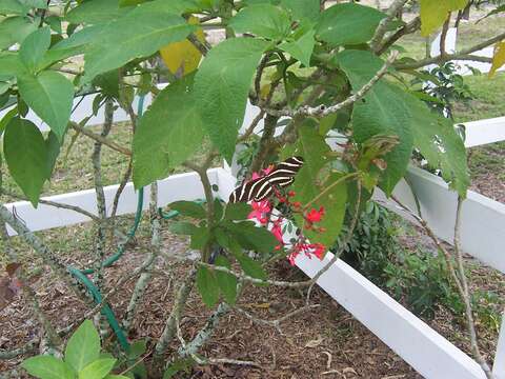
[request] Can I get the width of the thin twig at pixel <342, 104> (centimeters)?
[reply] around 0.7 cm
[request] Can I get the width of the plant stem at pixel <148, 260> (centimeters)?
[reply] around 1.9 cm
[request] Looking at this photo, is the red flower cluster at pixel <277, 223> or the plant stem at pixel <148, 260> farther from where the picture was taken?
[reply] the plant stem
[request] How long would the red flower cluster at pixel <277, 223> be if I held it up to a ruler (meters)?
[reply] around 0.151 m
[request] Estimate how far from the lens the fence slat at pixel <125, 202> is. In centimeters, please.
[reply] around 233.5 cm
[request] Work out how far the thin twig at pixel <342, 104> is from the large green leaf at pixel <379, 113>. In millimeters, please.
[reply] around 69 mm
